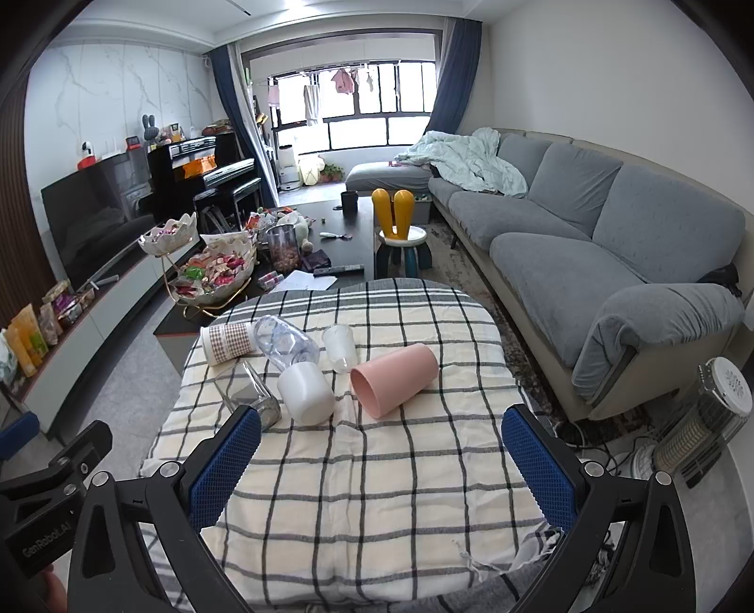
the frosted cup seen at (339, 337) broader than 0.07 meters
no
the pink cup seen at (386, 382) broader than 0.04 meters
yes
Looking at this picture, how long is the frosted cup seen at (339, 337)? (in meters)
Best guess, 0.077 meters.
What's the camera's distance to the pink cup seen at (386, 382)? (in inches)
Roughly 13.9 inches from the viewpoint.
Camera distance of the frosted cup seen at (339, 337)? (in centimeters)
Approximately 45.0 centimeters.
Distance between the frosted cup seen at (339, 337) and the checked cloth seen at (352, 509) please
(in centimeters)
The distance is about 25.7 centimeters.
